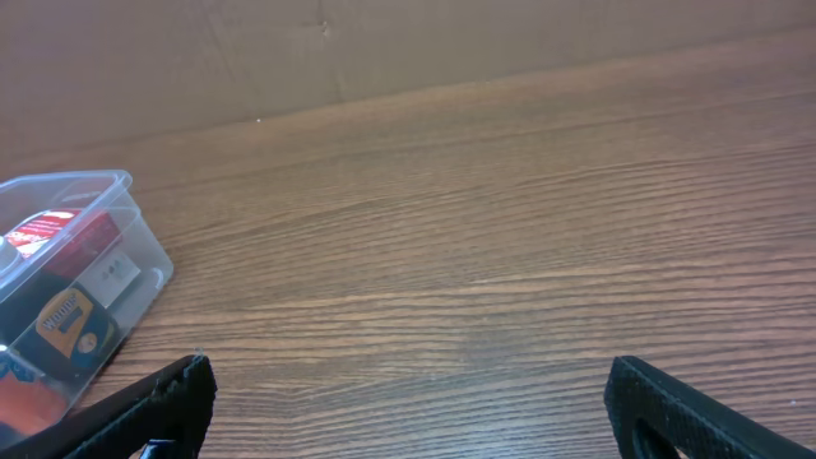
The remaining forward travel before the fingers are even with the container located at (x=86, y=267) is 7.1 inches.
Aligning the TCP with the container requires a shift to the left.
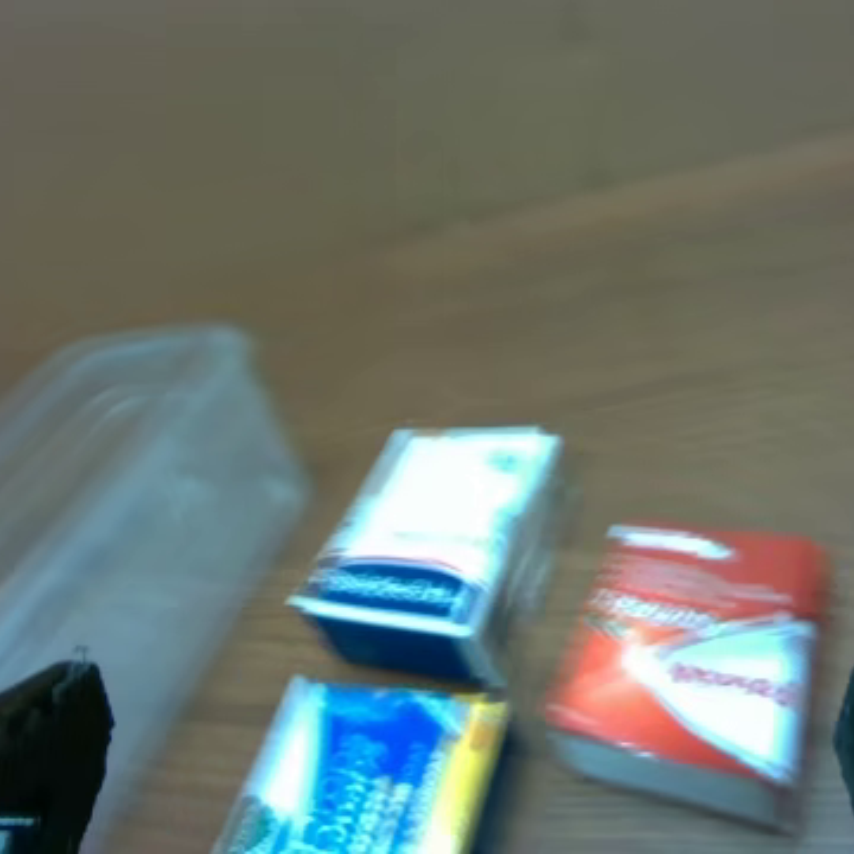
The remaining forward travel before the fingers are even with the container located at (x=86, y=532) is 7.1 inches.
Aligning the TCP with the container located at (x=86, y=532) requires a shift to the left.
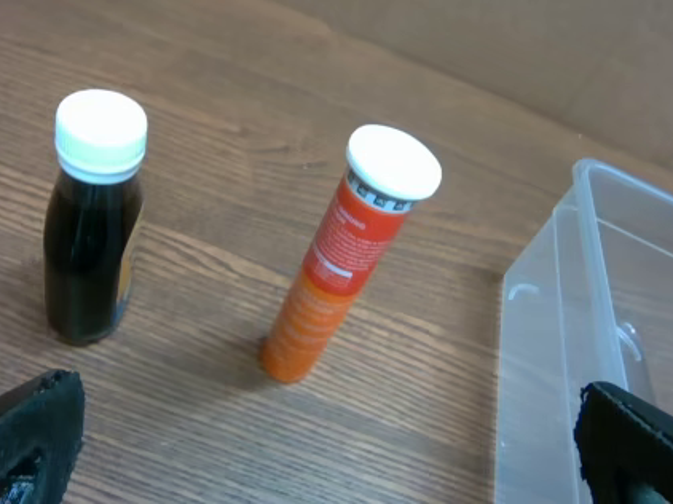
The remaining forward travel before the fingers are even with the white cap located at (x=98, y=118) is 3.9 inches.
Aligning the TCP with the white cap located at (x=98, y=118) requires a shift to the left.
